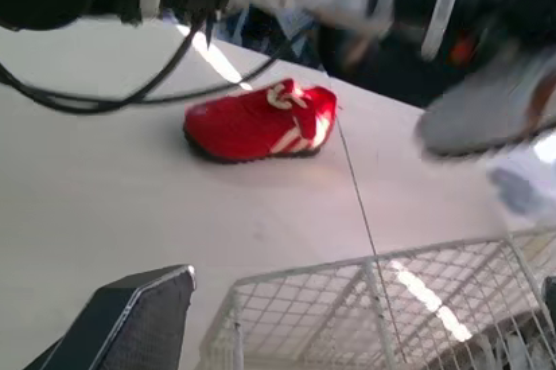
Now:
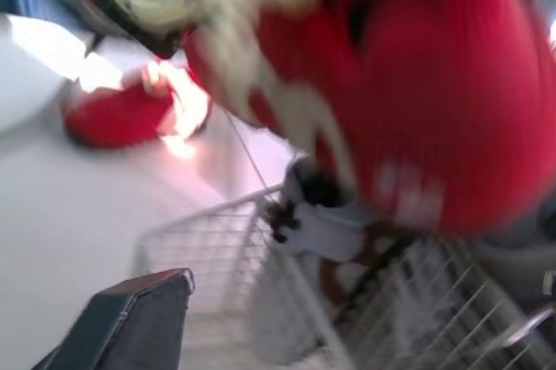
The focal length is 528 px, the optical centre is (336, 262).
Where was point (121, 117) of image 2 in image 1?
[240, 131]
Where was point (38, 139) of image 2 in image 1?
[157, 139]
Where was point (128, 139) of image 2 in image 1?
[242, 154]
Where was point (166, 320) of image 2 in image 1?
on the gripper
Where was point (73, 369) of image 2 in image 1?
on the gripper
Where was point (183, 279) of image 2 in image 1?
on the gripper
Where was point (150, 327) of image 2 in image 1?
on the gripper
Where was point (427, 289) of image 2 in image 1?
out of view
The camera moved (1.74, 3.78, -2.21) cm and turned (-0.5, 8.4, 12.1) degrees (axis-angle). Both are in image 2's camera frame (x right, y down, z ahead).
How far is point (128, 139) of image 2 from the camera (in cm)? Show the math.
In image 1: (242, 154)
Lens distortion: small
Without the rotation = (242, 154) rotated by (0.5, -8.4, -12.1) degrees = (137, 176)
Shift in y = 176 − 139 = 37 px
Pixels from centre = 176 − 262 = -86 px
Depth = (focal length × move down − pixels from centre × move ahead) ÷ shift = (528 × 3.78 − (-86) × (-2.21)) ÷ 37 = (1995.84 − 190.06) ÷ 37 = 1805.78 ÷ 37 = 48.8 cm
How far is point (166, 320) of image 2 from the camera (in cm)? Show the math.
In image 1: it moves with the camera, so can't triangulate
Depth ≈ 8.9 cm
